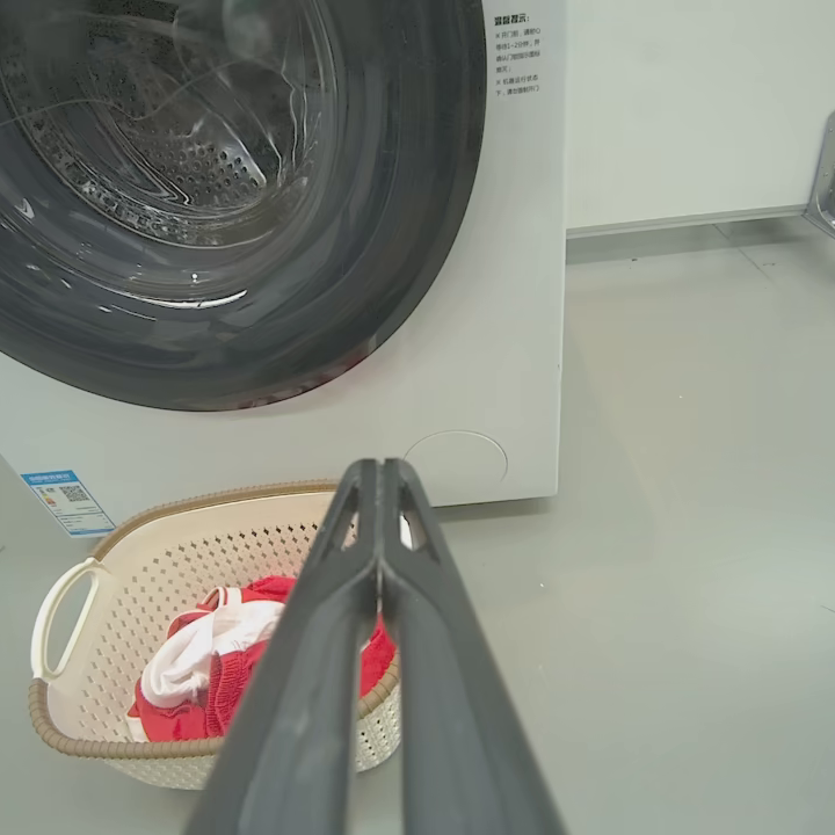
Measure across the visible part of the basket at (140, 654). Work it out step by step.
Actual span: about 23.7 cm
Edge pixels: (94, 758), (212, 495)
Span in the image = sqrt((212 - 94)^2 + (758 - 495)^2) = 288 px
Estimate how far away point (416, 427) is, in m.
0.573
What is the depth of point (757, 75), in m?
0.898
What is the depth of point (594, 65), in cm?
89.3
